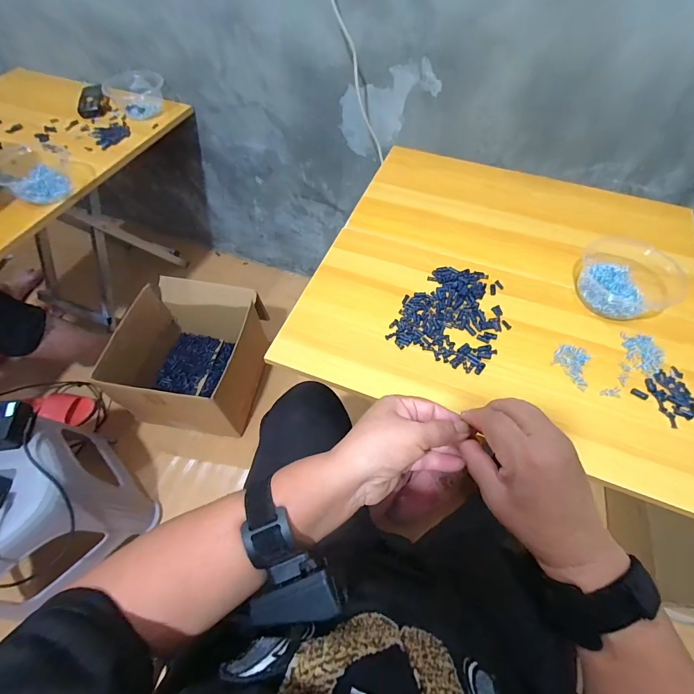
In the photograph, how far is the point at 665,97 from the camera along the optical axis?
58.9cm

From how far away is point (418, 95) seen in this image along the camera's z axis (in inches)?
27.79

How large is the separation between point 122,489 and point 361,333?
672 mm

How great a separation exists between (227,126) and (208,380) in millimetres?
673

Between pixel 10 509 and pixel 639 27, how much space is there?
124.6 centimetres

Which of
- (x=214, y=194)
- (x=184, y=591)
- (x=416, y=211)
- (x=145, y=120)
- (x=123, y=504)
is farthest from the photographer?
(x=214, y=194)

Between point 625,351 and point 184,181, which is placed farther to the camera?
point 184,181

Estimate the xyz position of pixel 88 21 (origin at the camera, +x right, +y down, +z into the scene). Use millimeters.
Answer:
(-623, -786, 859)

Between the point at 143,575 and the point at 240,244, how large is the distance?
1.166 meters

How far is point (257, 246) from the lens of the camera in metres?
1.238

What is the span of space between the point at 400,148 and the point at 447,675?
859 mm

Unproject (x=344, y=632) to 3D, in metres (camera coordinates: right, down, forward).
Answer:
(-0.001, 0.202, 0.252)

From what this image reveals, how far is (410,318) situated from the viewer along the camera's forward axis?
532mm

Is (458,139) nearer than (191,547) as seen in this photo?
No

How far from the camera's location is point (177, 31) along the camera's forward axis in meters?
0.769

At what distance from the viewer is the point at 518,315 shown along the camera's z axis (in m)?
0.538

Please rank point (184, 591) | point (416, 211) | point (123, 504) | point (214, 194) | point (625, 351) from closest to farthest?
point (184, 591)
point (625, 351)
point (416, 211)
point (123, 504)
point (214, 194)

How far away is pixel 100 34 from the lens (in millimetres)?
876

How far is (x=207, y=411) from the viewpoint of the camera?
1001mm

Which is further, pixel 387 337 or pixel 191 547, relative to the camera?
pixel 387 337

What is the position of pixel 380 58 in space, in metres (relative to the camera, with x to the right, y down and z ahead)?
(0.064, -0.546, 0.673)

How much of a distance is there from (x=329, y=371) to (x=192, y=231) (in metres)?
1.135

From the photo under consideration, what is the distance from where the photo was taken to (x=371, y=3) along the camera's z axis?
61.4 cm
